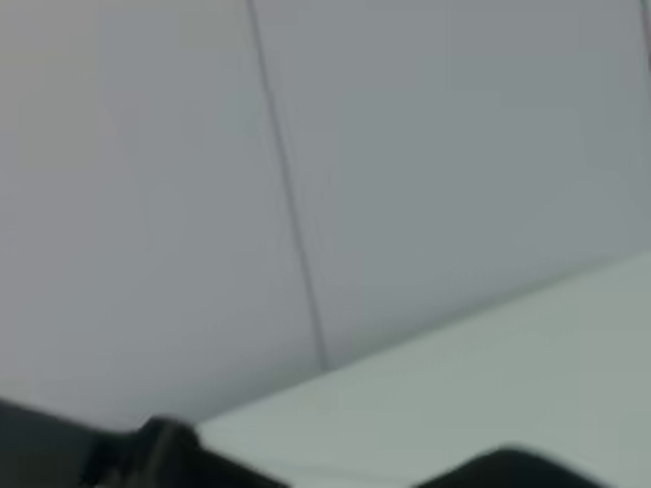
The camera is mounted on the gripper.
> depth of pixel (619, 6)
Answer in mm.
1342mm
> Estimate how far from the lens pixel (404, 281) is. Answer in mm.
1217mm
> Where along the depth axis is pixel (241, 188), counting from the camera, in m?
1.130m
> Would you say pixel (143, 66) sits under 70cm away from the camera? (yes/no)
no
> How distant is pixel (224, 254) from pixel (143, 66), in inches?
5.7in
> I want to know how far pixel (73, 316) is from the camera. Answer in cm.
105.8cm
